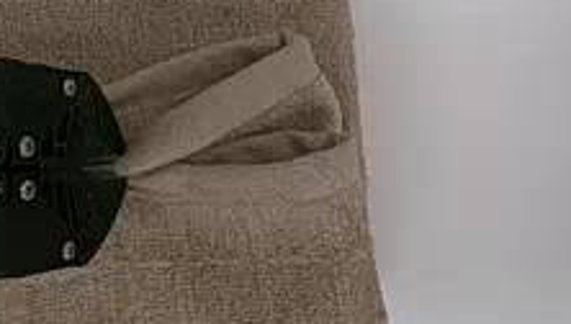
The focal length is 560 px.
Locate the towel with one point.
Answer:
(183, 309)

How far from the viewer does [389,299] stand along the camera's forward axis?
0.955ft

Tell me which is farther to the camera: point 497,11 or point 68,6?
point 497,11

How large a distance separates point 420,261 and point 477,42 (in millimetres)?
115

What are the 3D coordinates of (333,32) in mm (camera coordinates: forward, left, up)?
(246, -21, 57)

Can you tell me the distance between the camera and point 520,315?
12.37 inches

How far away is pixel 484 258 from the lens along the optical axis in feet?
0.984

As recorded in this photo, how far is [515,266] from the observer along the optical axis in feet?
1.004

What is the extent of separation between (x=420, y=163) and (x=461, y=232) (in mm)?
47

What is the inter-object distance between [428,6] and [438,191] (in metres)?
0.093

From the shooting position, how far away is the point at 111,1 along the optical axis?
23.4 cm

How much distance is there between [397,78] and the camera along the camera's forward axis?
10.48 inches

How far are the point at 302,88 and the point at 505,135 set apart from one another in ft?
0.411

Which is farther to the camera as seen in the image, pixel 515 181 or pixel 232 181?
pixel 515 181

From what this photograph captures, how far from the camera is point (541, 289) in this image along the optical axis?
0.314 meters

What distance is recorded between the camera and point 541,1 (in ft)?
0.905

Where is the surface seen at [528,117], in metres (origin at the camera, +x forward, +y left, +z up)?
(0.288, -0.128, 0.024)
